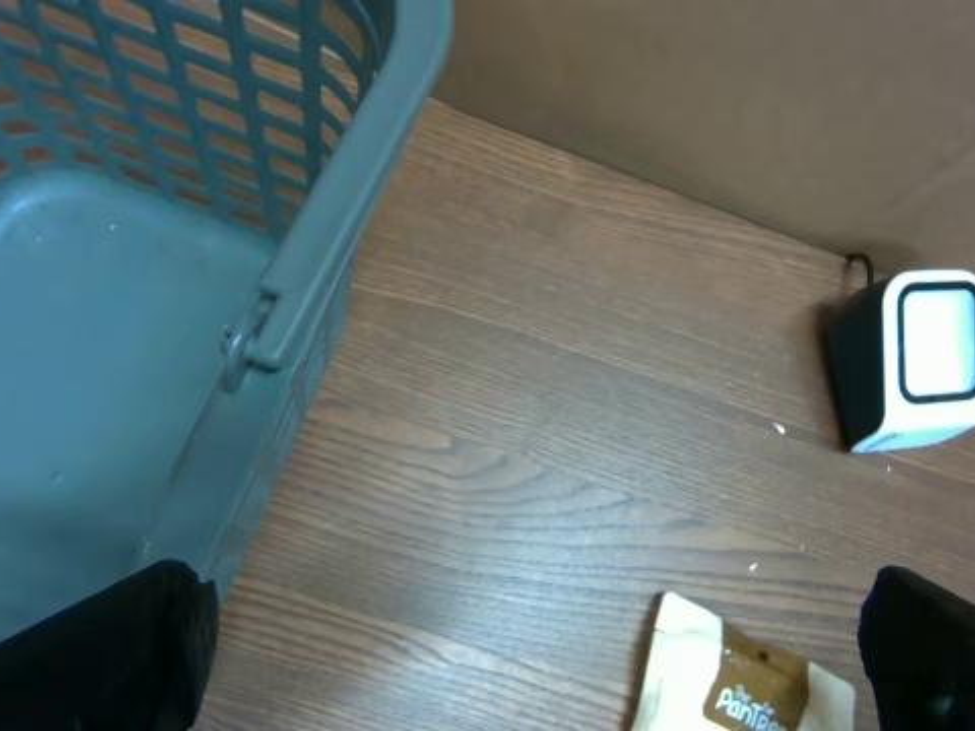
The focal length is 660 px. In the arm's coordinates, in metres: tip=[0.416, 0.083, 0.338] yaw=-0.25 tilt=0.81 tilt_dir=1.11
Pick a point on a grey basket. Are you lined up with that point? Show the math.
Grey basket: pixel (135, 151)
Going straight down, the gripper lands at: (403, 593)
Error right in the image ≈ -0.183 m
Error up in the image ≈ 0.258 m
Image right, in the arm's axes = (cos(yaw), sin(yaw)) = (cos(-0.25), sin(-0.25)) = (0.969, -0.247)
Image up, in the arm's axes = (-sin(yaw), cos(yaw)) = (0.247, 0.969)
Move = error right × image right + error up × image up = -0.183 × (0.969, -0.247) + 0.258 × (0.247, 0.969) = (-0.114, 0.295) m
Goal = tip + move = (0.416, 0.083) + (-0.114, 0.295) = (0.302, 0.378) m
Distance to move = √((-0.114)² + 0.295²) = 0.316 m
Lined up (within 0.02 m)? 0.316 ≥ 0.02, so no
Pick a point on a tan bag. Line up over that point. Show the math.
Tan bag: pixel (726, 681)
Going straight down, the gripper lands at: (403, 593)
Error right in the image ≈ 0.216 m
Error up in the image ≈ -0.055 m
Image right, in the arm's axes = (cos(yaw), sin(yaw)) = (cos(-0.25), sin(-0.25)) = (0.969, -0.247)
Image up, in the arm's axes = (-sin(yaw), cos(yaw)) = (0.247, 0.969)
Move = error right × image right + error up × image up = 0.216 × (0.969, -0.247) + (-0.055) × (0.247, 0.969) = (0.196, -0.107) m
Goal = tip + move = (0.416, 0.083) + (0.196, -0.107) = (0.612, -0.024) m
Distance to move = √(0.196² + (-0.107)²) = 0.223 m
Lined up to begin with (within 0.02 m)? 0.223 ≥ 0.02, so no
